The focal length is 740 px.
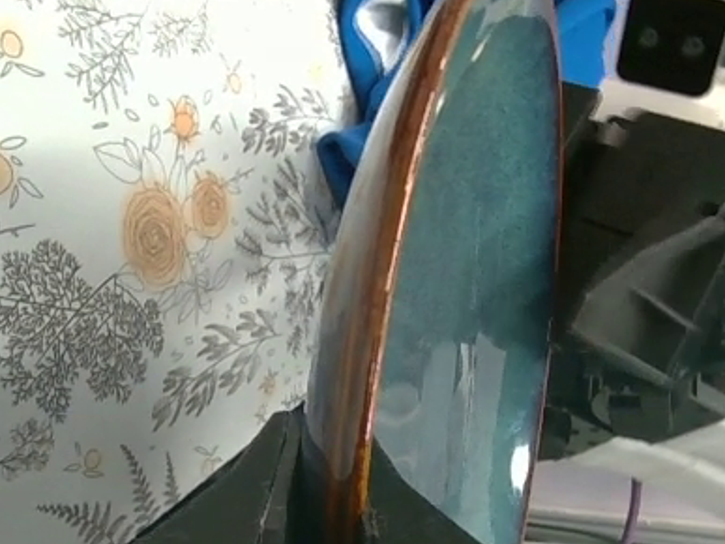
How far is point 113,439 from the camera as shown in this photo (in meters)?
0.263

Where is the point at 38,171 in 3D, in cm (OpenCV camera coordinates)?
(-10.5, -3.2, 23.7)

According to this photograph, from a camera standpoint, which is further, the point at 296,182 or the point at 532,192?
the point at 296,182

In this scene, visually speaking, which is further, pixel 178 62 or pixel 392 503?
pixel 178 62

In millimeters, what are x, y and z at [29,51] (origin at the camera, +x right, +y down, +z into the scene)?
(-107, -70, 237)

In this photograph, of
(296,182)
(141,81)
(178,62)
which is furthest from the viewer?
(296,182)

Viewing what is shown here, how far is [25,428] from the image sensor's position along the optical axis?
22.5 cm

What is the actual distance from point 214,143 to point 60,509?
17.1cm

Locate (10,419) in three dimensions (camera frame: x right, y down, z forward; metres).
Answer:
(-0.110, 0.046, 0.221)

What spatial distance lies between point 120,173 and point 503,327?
0.152 m

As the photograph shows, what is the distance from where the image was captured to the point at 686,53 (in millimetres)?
311

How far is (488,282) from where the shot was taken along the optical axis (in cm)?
25.1

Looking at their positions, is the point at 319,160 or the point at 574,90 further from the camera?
the point at 319,160

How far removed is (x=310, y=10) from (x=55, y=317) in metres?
0.258

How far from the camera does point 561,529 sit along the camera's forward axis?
80.0 cm

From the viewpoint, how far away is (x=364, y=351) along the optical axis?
0.101 meters

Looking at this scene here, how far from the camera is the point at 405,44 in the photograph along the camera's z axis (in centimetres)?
49.4

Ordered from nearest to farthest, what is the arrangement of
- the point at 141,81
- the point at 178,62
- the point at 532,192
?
1. the point at 532,192
2. the point at 141,81
3. the point at 178,62

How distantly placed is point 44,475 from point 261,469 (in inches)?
6.16

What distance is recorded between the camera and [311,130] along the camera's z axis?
42.6cm

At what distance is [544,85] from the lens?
9.00 inches

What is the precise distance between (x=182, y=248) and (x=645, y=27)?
211mm

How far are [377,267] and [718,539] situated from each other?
78.2cm
